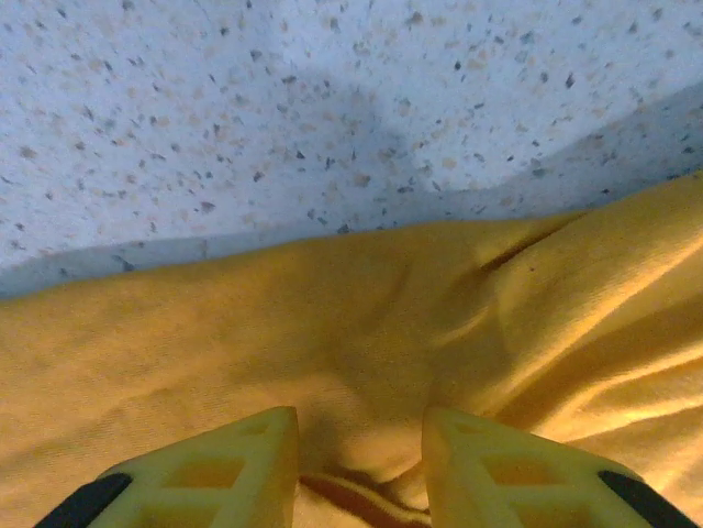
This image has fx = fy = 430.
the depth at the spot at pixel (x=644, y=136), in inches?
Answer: 3.9 in
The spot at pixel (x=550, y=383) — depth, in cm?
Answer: 9.6 cm
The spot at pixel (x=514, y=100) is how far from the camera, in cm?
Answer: 10.2 cm
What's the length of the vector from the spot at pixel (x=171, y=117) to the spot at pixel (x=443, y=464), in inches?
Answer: 4.0 in
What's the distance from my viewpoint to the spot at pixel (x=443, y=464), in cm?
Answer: 7.4 cm
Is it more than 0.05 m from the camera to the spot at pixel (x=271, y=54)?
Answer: yes
